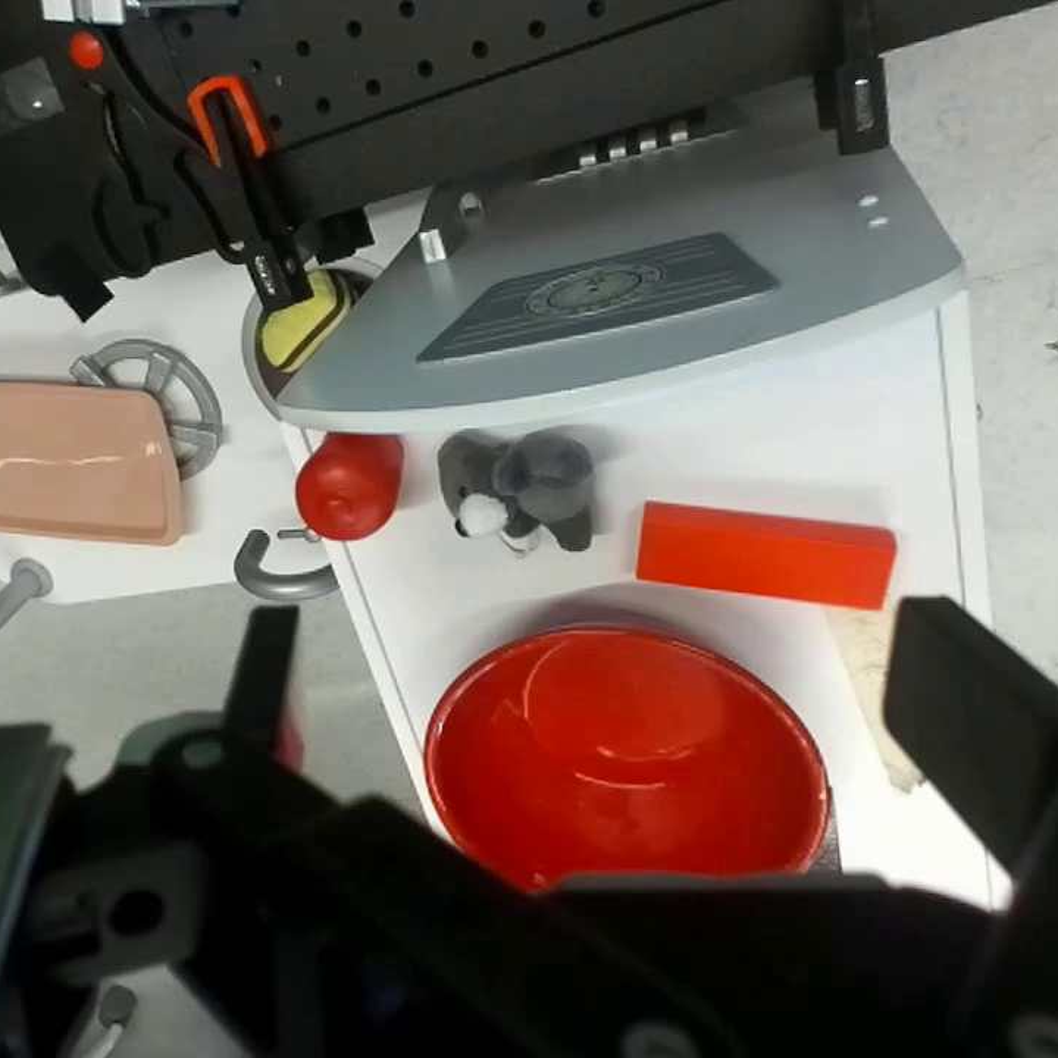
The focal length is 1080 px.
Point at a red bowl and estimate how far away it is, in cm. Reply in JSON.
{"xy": [628, 756], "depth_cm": 48.9}
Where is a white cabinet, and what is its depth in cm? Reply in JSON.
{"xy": [468, 601], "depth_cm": 46.7}
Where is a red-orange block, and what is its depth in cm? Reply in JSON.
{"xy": [767, 554], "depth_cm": 40.6}
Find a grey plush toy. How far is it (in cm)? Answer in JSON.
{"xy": [547, 475], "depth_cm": 38.9}
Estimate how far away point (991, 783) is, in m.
0.134
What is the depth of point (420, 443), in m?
0.436
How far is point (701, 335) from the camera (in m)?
0.360
